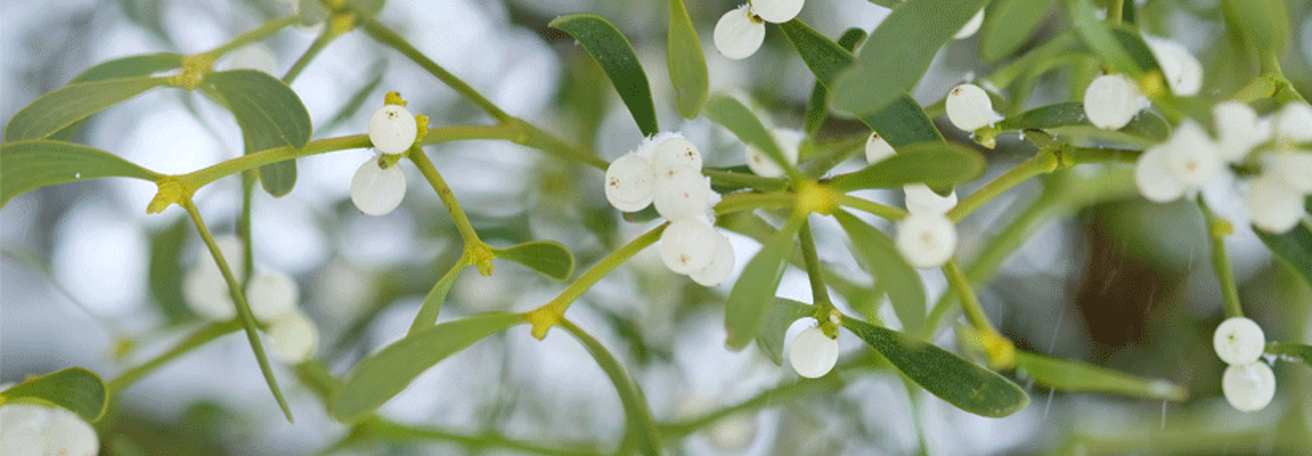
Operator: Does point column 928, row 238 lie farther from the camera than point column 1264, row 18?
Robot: no
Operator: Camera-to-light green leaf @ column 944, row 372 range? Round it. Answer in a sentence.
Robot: The z-distance from the camera to the light green leaf @ column 944, row 372 is 19 cm.
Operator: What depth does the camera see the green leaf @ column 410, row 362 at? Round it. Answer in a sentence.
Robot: In camera coordinates, the green leaf @ column 410, row 362 has a depth of 17 cm.
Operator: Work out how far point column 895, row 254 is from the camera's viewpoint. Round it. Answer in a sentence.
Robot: The distance between the lens and point column 895, row 254 is 15 cm.
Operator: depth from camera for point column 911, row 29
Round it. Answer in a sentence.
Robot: From where the picture was taken, point column 911, row 29 is about 17 cm away.
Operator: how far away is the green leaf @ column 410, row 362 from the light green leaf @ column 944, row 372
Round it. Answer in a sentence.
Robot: The distance separating the light green leaf @ column 944, row 372 and the green leaf @ column 410, row 362 is roughly 9 cm.
